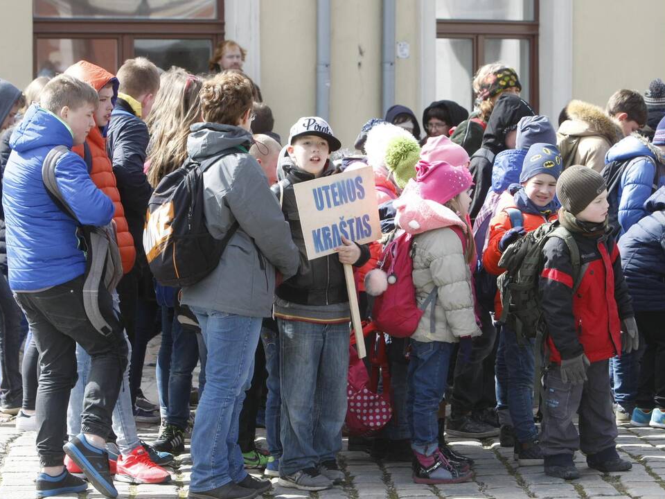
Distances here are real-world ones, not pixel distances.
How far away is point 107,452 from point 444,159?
7.02 feet

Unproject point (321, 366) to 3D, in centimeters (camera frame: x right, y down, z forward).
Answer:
(-5, 52, 973)

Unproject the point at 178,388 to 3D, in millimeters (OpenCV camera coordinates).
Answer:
(-745, 672, 10657)

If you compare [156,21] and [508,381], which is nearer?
[508,381]

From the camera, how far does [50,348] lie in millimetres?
9252

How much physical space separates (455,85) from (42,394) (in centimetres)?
1079

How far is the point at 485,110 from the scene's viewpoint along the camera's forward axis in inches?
532

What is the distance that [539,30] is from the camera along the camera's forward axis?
64.8 ft

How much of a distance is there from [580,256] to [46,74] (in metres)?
9.32

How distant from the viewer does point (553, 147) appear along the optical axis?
35.0 feet

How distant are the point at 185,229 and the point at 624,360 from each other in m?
4.07

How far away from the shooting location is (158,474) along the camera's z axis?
9751 mm

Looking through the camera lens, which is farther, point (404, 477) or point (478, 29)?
point (478, 29)

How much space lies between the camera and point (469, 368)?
1166 centimetres

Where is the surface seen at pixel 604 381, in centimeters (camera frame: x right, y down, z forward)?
(124, 60, 1005)

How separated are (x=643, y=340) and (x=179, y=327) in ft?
9.13

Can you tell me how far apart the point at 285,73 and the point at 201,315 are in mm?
9406

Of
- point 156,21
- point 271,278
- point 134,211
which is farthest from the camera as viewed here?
point 156,21

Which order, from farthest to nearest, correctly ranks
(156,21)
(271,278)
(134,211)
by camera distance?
(156,21)
(134,211)
(271,278)

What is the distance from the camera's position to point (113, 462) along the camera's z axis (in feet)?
33.0

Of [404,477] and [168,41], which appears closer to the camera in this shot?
[404,477]

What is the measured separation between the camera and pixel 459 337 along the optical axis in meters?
10.0

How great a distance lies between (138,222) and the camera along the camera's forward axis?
429 inches
